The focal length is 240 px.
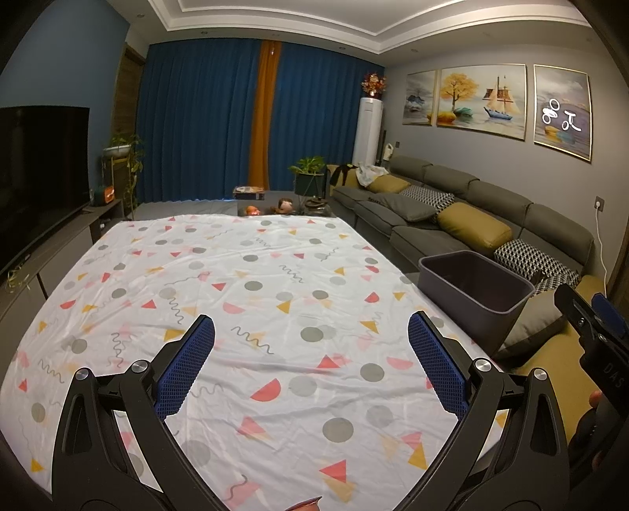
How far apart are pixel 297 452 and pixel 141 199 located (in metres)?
3.632

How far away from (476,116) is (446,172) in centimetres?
72.3

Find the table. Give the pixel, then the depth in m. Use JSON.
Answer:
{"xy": [275, 275], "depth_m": 0.448}

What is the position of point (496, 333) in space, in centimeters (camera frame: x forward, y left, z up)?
(29.9, -31.4, -14.2)

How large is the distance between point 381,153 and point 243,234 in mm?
3349

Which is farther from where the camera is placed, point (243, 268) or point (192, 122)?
point (192, 122)

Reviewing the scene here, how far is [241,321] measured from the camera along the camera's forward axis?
325 millimetres

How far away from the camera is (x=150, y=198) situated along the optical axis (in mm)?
2771

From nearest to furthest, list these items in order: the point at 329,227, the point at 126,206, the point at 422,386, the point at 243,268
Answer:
the point at 422,386, the point at 243,268, the point at 329,227, the point at 126,206

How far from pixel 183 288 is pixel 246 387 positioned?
8.74 inches

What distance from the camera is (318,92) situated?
2909mm

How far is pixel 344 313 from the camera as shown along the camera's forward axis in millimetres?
371

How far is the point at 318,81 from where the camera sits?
9.269 feet

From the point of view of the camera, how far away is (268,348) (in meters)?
0.288

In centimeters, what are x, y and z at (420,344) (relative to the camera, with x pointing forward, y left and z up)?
(9.4, -4.9, -4.3)

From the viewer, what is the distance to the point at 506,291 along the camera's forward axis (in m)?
0.423

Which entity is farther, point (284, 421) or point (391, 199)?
point (391, 199)

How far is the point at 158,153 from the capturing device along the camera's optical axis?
2.572 metres
